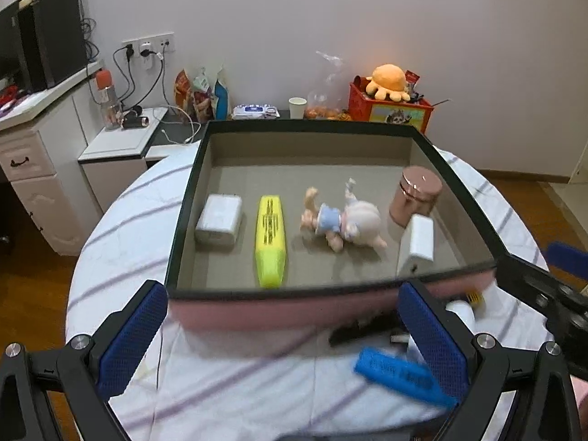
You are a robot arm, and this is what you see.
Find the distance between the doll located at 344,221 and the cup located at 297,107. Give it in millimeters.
Somewhere around 964 mm.

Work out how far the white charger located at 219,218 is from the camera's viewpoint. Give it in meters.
Depth: 0.256 m.

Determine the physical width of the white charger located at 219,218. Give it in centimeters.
Maybe 3.9 cm.

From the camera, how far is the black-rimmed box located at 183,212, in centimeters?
About 21.7 cm from the camera.

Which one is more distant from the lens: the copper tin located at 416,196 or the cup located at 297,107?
I'd go with the cup.

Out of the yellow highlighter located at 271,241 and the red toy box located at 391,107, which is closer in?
the yellow highlighter

